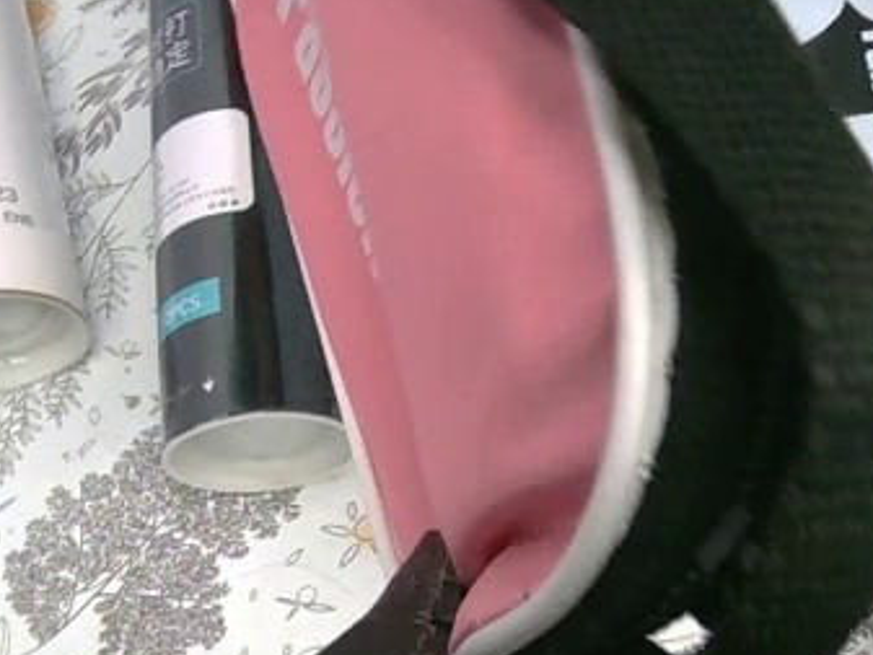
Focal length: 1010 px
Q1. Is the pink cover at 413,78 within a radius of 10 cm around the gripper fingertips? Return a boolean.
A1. true

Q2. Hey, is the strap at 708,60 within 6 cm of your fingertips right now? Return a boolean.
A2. false

